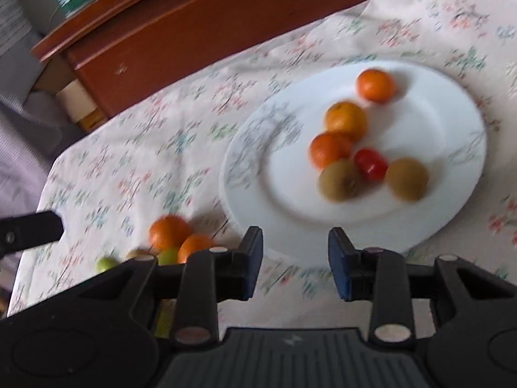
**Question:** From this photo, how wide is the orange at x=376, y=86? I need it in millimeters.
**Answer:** About 34 millimeters.

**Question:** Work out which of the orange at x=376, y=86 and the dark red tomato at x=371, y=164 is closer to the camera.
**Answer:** Closer: the dark red tomato

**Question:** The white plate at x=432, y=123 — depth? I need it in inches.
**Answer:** Around 9.7 inches.

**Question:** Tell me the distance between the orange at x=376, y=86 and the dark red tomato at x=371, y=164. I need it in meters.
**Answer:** That's roughly 0.081 meters.

